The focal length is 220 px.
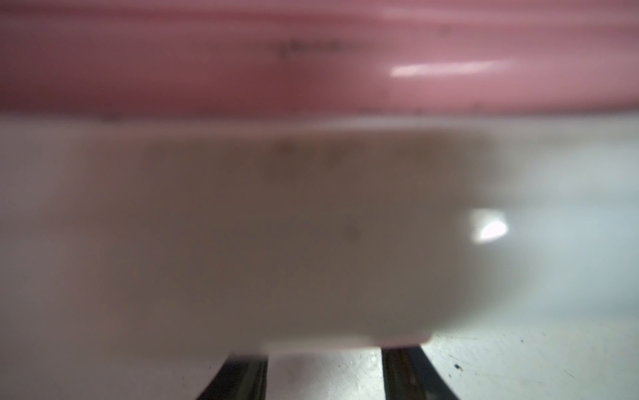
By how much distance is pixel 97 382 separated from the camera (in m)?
0.116

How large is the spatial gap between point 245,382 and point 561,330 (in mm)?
180

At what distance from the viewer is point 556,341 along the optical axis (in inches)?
5.17

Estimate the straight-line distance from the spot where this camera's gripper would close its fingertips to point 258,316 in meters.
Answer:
0.056

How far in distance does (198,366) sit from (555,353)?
0.665 feet

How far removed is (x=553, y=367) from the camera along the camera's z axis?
0.421 feet

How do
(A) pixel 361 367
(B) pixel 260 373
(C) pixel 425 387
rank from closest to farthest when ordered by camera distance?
(C) pixel 425 387, (B) pixel 260 373, (A) pixel 361 367

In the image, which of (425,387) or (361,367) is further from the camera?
(361,367)

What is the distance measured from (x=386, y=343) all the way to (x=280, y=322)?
0.080m

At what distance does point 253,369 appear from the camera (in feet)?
0.246

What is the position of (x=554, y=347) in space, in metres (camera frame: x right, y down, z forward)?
(0.137, 0.083, 0.131)

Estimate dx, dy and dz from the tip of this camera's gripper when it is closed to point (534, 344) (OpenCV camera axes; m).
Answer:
(0.125, 0.030, 0.036)

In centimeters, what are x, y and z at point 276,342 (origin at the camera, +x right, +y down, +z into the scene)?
(-2.6, 7.9, 12.9)

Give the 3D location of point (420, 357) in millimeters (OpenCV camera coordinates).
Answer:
(30, 46, 68)

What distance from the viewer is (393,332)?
0.138m

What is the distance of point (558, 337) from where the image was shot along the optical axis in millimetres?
132

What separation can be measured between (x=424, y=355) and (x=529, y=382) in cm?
11.7

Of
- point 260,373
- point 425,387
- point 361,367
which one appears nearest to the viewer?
point 425,387

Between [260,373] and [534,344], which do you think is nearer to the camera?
[260,373]

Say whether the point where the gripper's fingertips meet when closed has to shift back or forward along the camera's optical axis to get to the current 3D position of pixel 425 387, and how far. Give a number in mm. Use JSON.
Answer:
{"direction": "back", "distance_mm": 35}

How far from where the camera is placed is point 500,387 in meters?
0.125

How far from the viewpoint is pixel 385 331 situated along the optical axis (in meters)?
0.138

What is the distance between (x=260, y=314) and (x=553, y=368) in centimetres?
17.2

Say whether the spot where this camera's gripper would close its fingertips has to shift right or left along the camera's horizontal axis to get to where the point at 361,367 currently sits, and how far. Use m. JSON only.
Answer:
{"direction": "right", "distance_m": 0.023}

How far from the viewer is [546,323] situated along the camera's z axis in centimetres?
13.3
